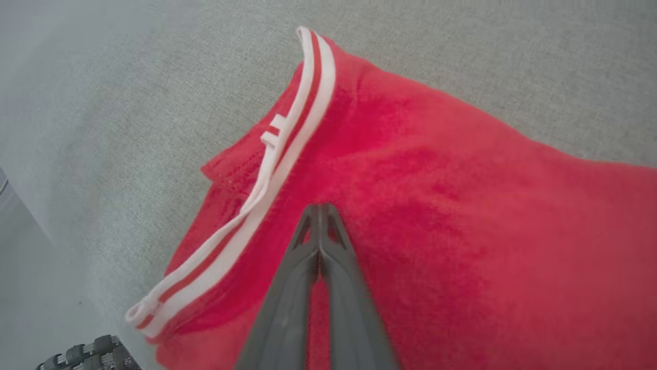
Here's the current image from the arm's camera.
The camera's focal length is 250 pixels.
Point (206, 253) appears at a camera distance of 12 centimetres.
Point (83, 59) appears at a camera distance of 25 centimetres.
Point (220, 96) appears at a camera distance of 18 centimetres.
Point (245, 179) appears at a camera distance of 13 centimetres.
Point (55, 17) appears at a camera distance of 31 centimetres.
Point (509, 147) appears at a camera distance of 11 centimetres.
